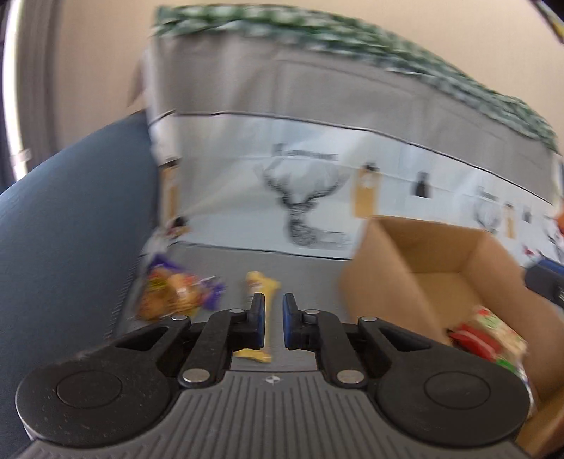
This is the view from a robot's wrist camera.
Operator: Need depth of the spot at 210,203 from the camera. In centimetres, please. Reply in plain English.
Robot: 49.0 centimeters, roughly.
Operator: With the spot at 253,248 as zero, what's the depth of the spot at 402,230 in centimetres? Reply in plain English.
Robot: -9.7 centimeters.
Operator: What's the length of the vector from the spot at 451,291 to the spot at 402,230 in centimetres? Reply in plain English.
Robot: Looks like 17.0 centimeters.
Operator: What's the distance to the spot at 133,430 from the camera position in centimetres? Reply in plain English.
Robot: The camera is 3.8 centimeters from the spot at 133,430.
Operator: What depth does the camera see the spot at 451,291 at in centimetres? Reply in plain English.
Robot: Roughly 37.6 centimeters from the viewpoint.
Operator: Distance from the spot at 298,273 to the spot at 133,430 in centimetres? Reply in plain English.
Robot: Around 36.8 centimeters.
